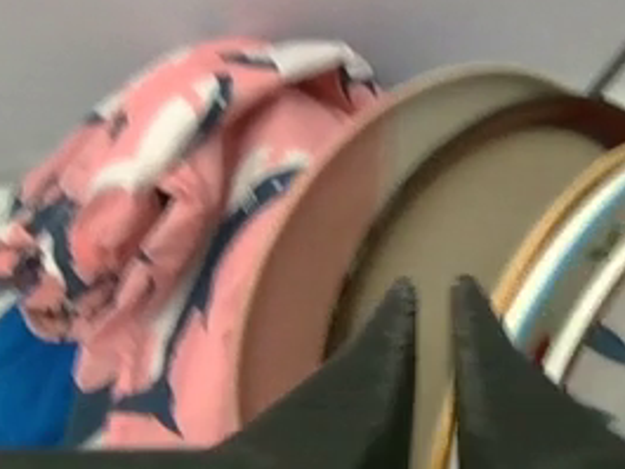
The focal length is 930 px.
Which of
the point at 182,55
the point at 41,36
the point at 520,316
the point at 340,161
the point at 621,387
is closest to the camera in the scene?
the point at 520,316

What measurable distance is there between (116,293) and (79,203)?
54 mm

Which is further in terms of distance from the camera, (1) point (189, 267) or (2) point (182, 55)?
(2) point (182, 55)

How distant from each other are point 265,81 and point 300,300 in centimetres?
21.6

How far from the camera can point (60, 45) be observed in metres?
0.654

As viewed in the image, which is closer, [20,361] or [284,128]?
[284,128]

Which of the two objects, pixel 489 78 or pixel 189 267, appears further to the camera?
pixel 189 267

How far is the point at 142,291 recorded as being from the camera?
497 mm

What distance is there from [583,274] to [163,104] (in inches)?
11.58

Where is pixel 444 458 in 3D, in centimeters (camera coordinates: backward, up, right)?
(-28.4, -6.8, 4.1)

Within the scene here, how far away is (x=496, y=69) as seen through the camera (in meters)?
0.337

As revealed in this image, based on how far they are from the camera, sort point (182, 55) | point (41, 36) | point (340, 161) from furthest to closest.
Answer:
point (41, 36)
point (182, 55)
point (340, 161)

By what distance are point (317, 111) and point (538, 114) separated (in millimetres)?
204

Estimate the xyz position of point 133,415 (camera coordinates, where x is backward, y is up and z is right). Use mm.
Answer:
(-482, -89, -87)

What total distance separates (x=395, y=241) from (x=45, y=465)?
11.61 inches

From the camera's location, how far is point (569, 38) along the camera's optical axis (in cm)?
53.3

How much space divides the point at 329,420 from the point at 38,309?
1.593ft

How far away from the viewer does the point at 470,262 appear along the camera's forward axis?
341 millimetres

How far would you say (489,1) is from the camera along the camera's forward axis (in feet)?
1.717

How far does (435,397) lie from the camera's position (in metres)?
0.312

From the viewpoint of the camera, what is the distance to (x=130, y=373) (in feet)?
1.626

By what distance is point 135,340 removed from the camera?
50.4cm

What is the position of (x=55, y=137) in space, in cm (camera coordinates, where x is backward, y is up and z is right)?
(-75.3, 7.7, -19.8)
